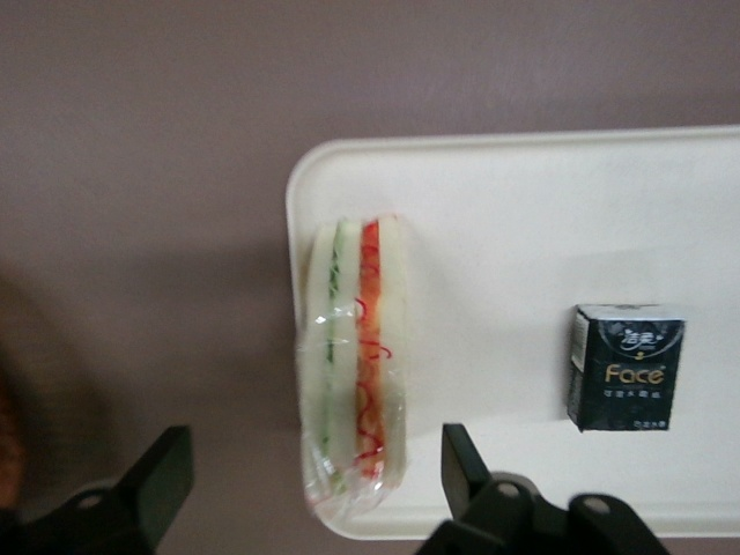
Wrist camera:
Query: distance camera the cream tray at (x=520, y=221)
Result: 263 mm or so.
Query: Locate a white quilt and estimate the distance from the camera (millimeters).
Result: I can't answer that: there isn't a white quilt in the photo.
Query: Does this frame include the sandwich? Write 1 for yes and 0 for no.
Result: 1
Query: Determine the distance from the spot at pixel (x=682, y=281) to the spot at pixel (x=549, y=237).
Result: Best guess: 86 mm.
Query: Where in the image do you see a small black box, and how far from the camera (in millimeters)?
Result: (x=624, y=365), 255 mm
